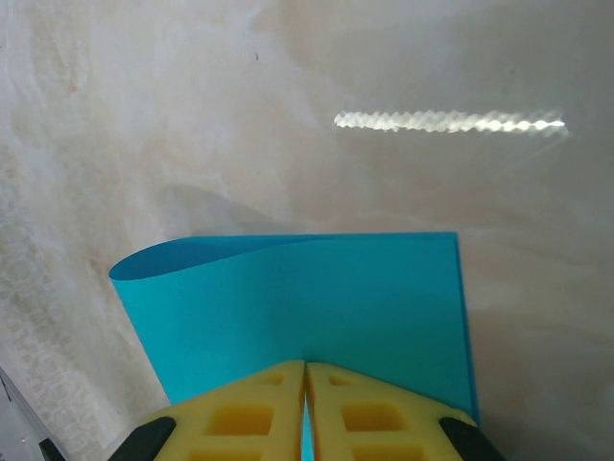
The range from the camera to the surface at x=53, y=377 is 31.0 centimeters.
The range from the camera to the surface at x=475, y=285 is 6.1 centimeters.
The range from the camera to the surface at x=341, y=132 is 6.7 centimeters.
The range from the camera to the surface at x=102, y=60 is 11.1 centimeters.
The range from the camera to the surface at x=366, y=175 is 6.7 centimeters.
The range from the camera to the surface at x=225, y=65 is 8.0 centimeters.
